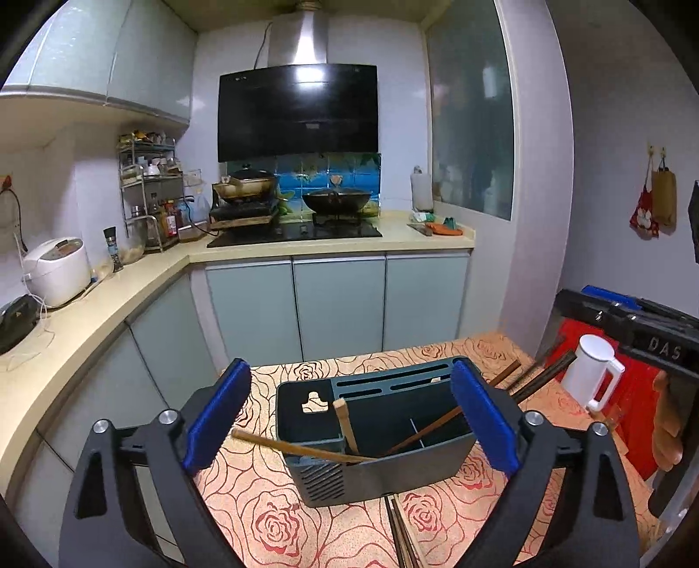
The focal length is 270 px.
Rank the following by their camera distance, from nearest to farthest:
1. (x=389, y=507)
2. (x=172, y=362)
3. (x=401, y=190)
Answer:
(x=389, y=507) → (x=172, y=362) → (x=401, y=190)

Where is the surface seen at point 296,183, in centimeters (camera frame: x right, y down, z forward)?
(-29.0, -59.2, 139.1)

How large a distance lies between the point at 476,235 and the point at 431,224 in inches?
9.26

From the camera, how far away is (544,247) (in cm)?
79.3

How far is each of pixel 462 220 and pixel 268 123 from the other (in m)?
1.06

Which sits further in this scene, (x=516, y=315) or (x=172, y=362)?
(x=516, y=315)

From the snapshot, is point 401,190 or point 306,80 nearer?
point 306,80

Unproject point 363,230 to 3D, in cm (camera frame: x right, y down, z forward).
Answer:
(6.4, -26.7, 117.6)

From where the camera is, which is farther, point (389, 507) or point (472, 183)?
point (472, 183)

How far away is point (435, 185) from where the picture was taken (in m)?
1.39

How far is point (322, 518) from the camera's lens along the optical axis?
0.24 metres

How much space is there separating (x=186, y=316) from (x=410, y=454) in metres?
0.99

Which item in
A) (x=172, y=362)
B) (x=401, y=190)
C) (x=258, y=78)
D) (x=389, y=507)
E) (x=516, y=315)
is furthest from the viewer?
(x=401, y=190)

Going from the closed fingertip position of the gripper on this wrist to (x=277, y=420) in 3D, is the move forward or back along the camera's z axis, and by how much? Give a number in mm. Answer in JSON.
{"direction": "forward", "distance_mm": 77}

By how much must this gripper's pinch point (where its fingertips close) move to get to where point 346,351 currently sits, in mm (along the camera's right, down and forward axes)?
(-9, 242, 1068)

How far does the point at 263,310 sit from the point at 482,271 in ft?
2.98

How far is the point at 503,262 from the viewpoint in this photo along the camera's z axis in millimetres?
858

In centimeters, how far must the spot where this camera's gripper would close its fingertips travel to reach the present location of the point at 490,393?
7.0

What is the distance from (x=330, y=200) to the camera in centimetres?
105.6

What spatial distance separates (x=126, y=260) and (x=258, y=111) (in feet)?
3.12

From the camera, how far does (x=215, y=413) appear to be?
0.08 meters

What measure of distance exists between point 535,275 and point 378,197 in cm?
95.3

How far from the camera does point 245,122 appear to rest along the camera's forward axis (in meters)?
1.11

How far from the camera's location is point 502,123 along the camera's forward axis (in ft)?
2.33

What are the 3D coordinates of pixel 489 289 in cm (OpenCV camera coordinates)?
(55.4, -0.3, 95.7)

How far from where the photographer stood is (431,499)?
0.25 m

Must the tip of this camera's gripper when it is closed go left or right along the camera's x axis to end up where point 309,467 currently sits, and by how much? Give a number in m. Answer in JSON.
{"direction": "left", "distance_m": 0.035}
